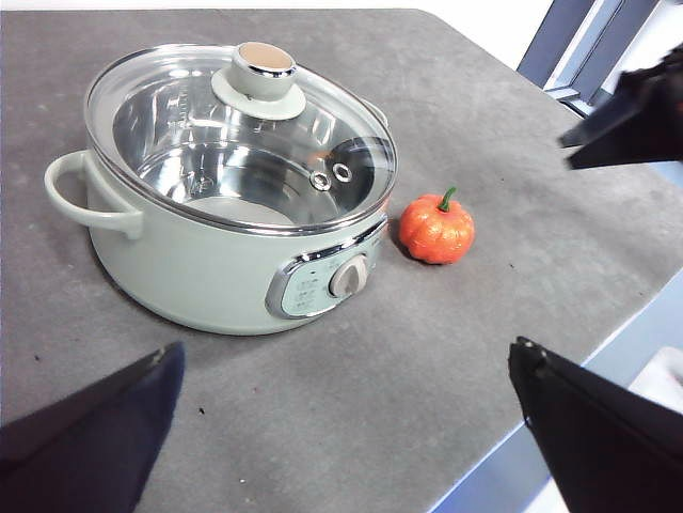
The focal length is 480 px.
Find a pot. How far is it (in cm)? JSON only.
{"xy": [238, 173], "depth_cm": 49.4}
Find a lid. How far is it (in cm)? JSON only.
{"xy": [302, 139], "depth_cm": 47.7}
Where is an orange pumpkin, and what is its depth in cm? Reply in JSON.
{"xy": [438, 229], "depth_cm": 51.4}
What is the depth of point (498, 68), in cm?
102.8
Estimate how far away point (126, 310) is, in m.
0.401
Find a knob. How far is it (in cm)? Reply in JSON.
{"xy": [349, 280], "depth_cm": 37.3}
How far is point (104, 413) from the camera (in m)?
0.094
